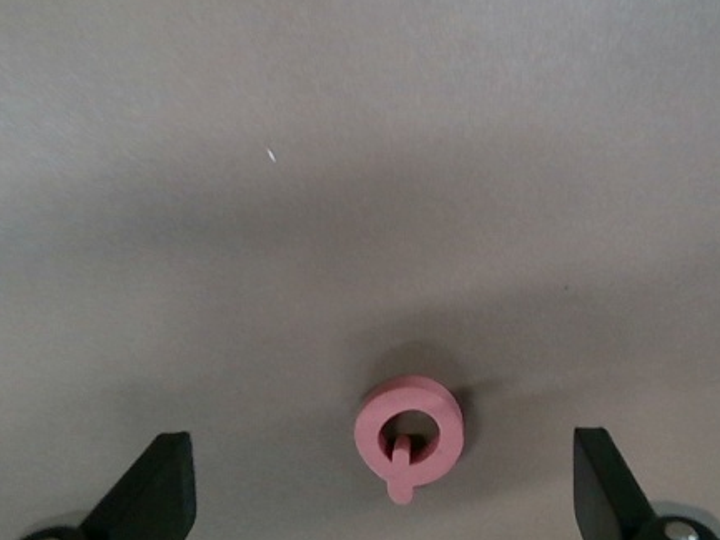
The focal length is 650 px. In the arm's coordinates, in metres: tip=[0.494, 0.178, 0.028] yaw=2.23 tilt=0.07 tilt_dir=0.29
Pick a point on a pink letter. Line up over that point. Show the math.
Pink letter: pixel (409, 431)
Where the gripper would land: (390, 393)
Gap right in the picture ≈ 0.005 m
Gap up in the picture ≈ -0.016 m
Picture right, in the arm's axes = (cos(yaw), sin(yaw)) = (cos(2.23), sin(2.23)) = (-0.612, 0.790)
Picture up, in the arm's axes = (-sin(yaw), cos(yaw)) = (-0.790, -0.612)
Move = gap right · picture right + gap up · picture up = 0.005 · (-0.612, 0.790) + (-0.016) · (-0.790, -0.612) = (0.010, 0.014) m
Goal = tip + move = (0.494, 0.178) + (0.010, 0.014) = (0.504, 0.192) m
Distance to move = √(0.010² + 0.014²) = 0.017 m
Lined up to begin with (within 0.02 m)? 0.017 < 0.02, so yes
